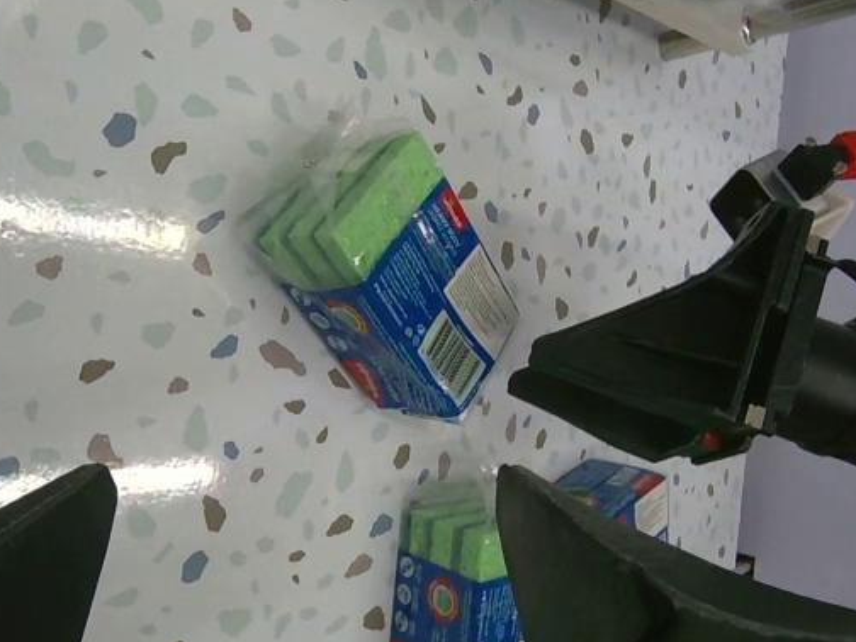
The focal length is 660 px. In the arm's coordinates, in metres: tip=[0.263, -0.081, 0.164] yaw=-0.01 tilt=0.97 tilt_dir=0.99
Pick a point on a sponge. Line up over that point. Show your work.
Sponge: pixel (367, 219)
Going straight down, the gripper lands at: (76, 401)
Error right in the image ≈ 0.101 m
Error up in the image ≈ 0.076 m
Image right, in the arm's axes = (cos(yaw), sin(yaw)) = (cos(-0.01), sin(-0.01)) = (1.000, -0.010)
Image up, in the arm's axes = (-sin(yaw), cos(yaw)) = (0.010, 1.000)
Move = error right × image right + error up × image up = 0.101 × (1.000, -0.010) + 0.076 × (0.010, 1.000) = (0.102, 0.075) m
Target = tip + move = (0.263, -0.081) + (0.102, 0.075) = (0.365, -0.006) m
Length of the move = √(0.102² + 0.075²) = 0.127 m
Lined up already (within 0.02 m)? 0.127 ≥ 0.02, so no
